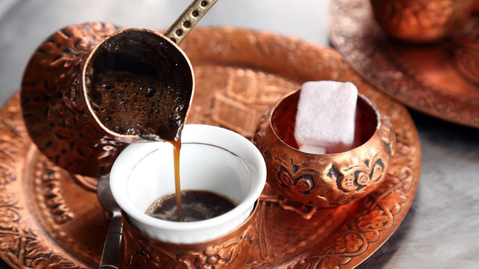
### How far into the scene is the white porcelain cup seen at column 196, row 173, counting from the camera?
33.7 centimetres

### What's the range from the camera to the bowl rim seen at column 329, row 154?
32.1 centimetres

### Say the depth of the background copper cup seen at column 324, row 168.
32.0 centimetres

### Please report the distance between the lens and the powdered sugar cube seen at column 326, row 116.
34.0 centimetres

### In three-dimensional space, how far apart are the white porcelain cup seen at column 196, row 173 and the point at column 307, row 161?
5.3 centimetres

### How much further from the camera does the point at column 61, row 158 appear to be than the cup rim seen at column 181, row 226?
6.5 centimetres

